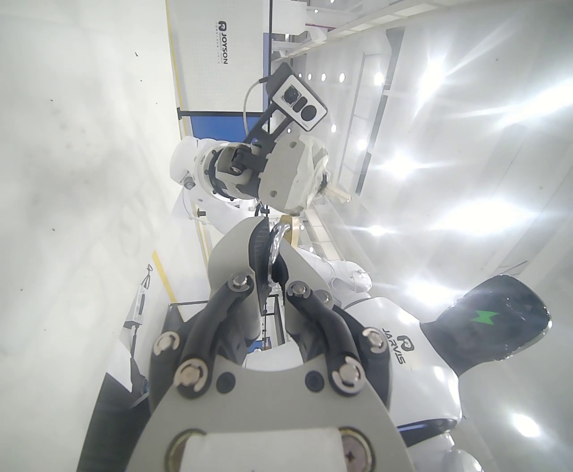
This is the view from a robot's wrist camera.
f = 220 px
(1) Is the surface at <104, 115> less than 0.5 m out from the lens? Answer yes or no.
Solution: Yes
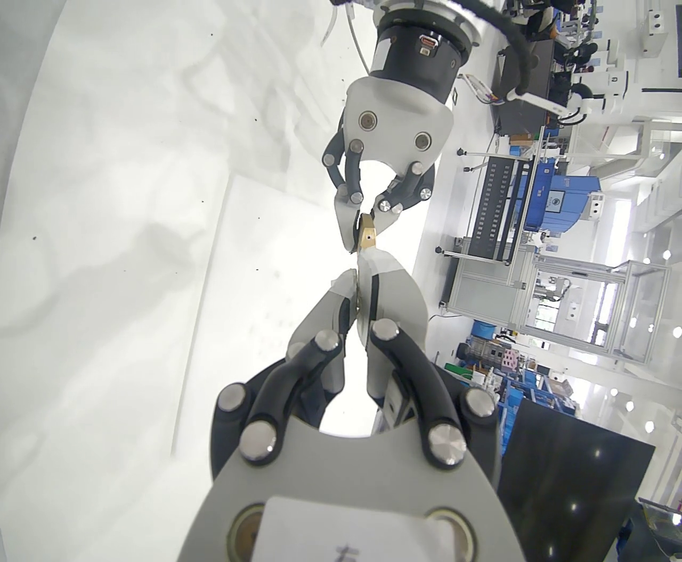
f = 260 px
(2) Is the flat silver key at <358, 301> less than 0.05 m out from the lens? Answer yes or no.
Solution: No
